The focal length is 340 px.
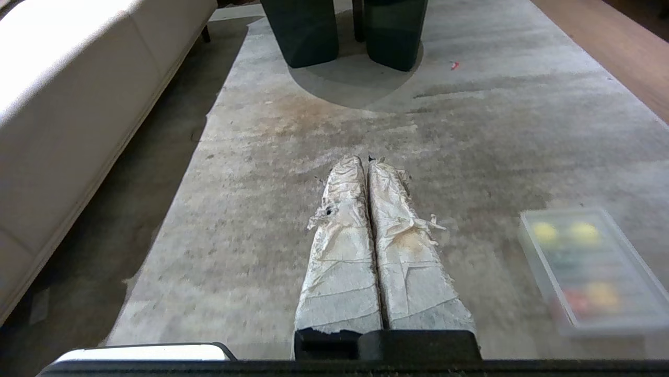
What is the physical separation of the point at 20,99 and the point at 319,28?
40.25 inches

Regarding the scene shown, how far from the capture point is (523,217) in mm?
836

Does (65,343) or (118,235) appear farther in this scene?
(118,235)

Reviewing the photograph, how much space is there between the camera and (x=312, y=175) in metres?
1.03

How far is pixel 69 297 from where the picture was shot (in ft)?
2.77

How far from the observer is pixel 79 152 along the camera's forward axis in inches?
33.20

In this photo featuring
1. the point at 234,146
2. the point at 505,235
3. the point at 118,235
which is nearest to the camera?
the point at 505,235

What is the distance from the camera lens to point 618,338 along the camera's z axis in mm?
637

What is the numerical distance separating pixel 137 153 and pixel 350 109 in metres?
0.80

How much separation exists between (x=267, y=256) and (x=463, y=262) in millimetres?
477

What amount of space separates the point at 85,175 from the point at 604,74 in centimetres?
170.5

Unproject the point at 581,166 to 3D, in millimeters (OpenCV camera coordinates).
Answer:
(691, -63, 926)

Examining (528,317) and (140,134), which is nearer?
(528,317)

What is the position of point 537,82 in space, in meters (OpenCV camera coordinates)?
(0.746, -0.392, 1.222)

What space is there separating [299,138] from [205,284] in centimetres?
56.5

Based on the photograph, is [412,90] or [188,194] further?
[412,90]

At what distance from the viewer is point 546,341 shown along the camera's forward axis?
65.0 cm

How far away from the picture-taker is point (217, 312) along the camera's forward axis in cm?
77.0

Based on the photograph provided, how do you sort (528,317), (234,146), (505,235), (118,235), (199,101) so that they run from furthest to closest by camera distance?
(199,101), (234,146), (118,235), (505,235), (528,317)

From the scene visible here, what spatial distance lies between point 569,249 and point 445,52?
99.7 cm

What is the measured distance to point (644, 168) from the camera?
2.945 feet

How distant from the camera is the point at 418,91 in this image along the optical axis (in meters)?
1.26

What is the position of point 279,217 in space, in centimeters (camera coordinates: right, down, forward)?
(-15.3, 7.7, 93.8)
